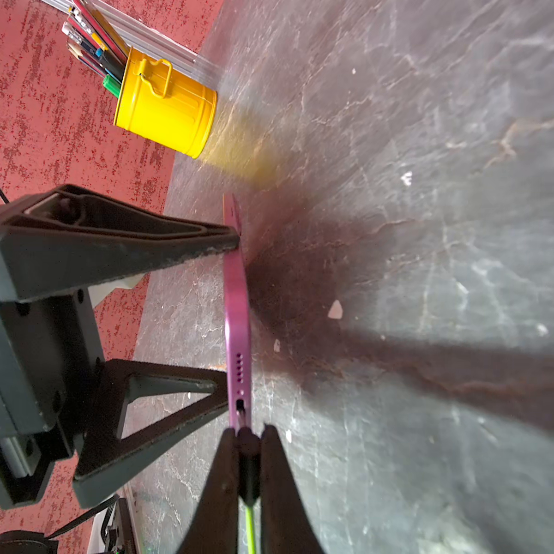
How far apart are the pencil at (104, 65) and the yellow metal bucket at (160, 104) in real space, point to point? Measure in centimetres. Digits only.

7.0

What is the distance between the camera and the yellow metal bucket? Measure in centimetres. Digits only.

38.6

